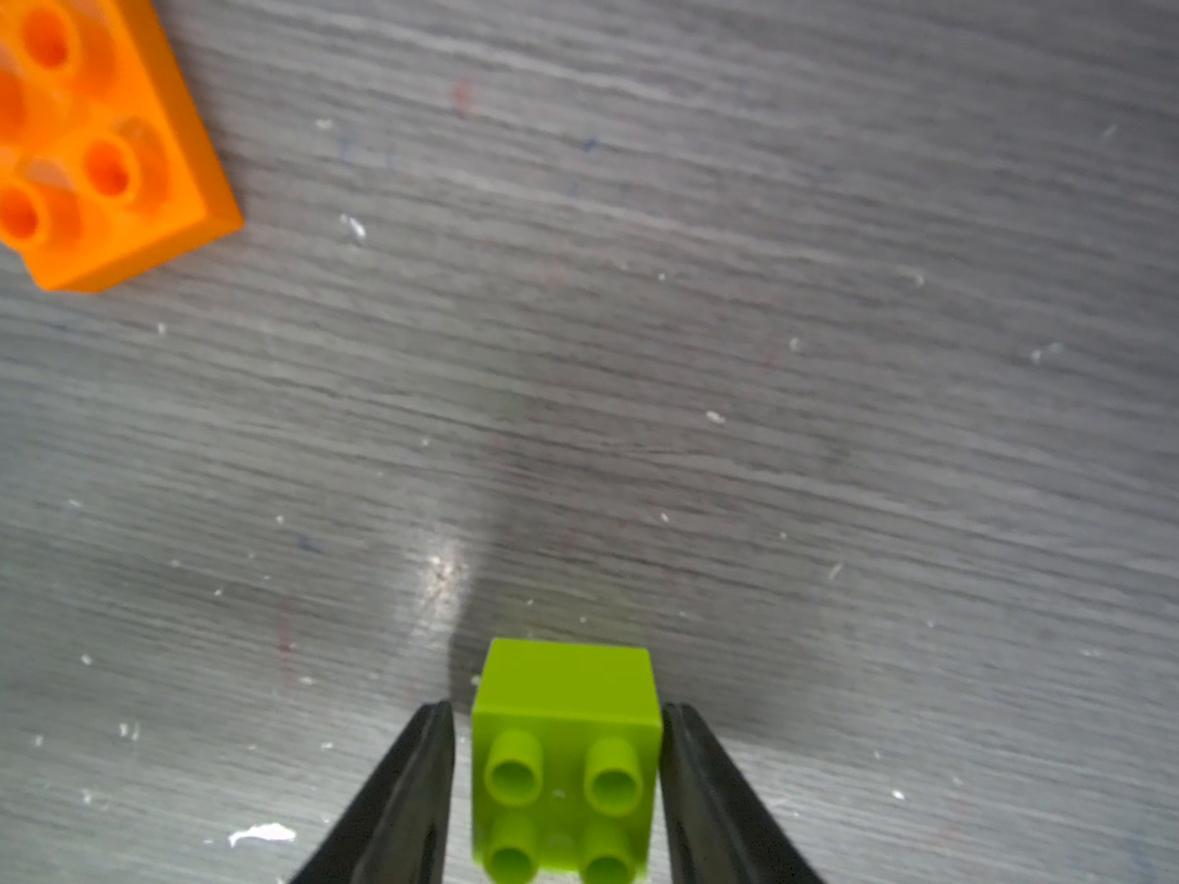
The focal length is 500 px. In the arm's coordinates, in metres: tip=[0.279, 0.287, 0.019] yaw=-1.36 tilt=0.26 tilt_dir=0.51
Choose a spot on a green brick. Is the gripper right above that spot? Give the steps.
Green brick: pixel (569, 725)
Going straight down, the gripper lands at: (574, 726)
Gap right in the image ≈ 0.000 m
Gap up in the image ≈ 0.009 m
Image right, in the arm's axes = (cos(yaw), sin(yaw)) = (cos(-1.36), sin(-1.36)) = (0.209, -0.978)
Image up, in the arm's axes = (-sin(yaw), cos(yaw)) = (0.978, 0.209)
Move = gap right × image right + gap up × image up = 0.000 × (0.209, -0.978) + 0.009 × (0.978, 0.209) = (0.009, 0.002) m
Target = tip + move = (0.279, 0.287) + (0.009, 0.002) = (0.288, 0.289) m
Length of the move = √(0.009² + 0.002²) = 0.009 m
Lined up (within 0.02 m)? 0.009 < 0.02, so yes
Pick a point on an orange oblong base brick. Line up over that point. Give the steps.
Orange oblong base brick: pixel (53, 81)
Going straight down, the gripper lands at: (574, 726)
Gap right in the image ≈ -0.074 m
Gap up in the image ≈ 0.101 m
Image right, in the arm's axes = (cos(yaw), sin(yaw)) = (cos(-1.36), sin(-1.36)) = (0.209, -0.978)
Image up, in the arm's axes = (-sin(yaw), cos(yaw)) = (0.978, 0.209)
Move = gap right × image right + gap up × image up = -0.074 × (0.209, -0.978) + 0.101 × (0.978, 0.209) = (0.083, 0.093) m
Target = tip + move = (0.279, 0.287) + (0.083, 0.093) = (0.362, 0.380) m
Length of the move = √(0.083² + 0.093²) = 0.125 m
Lined up to begin with (within 0.02 m)? 0.125 ≥ 0.02, so no
